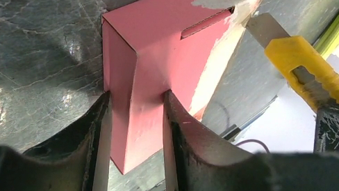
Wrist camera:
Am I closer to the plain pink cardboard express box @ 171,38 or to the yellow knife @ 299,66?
The plain pink cardboard express box.

